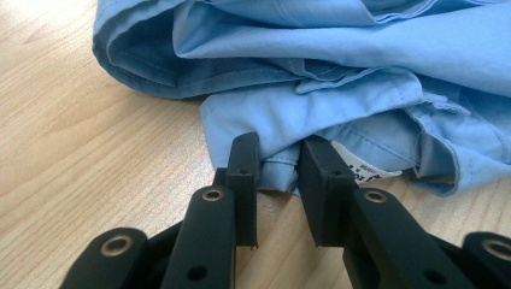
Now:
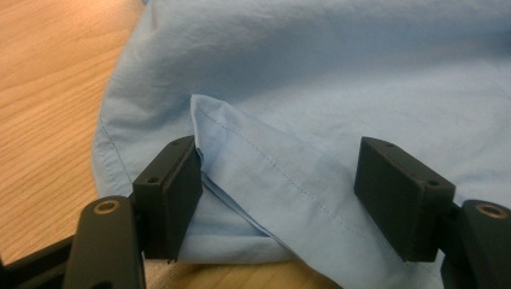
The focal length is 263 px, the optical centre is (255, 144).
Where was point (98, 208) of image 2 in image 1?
on the gripper
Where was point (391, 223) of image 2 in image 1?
on the gripper
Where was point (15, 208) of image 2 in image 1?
out of view
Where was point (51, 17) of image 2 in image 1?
[9, 110]
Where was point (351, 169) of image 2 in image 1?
hidden
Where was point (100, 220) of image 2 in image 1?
on the gripper
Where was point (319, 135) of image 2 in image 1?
hidden
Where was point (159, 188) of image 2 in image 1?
on the gripper
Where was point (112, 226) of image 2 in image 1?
on the gripper
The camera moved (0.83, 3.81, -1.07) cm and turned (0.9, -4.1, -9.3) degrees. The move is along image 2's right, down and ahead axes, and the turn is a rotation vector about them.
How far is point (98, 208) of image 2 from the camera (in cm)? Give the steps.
Match in image 1: it moves with the camera, so can't triangulate
Depth ≈ 6.4 cm
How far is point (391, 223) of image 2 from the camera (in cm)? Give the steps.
Match in image 1: it moves with the camera, so can't triangulate
Depth ≈ 7.4 cm
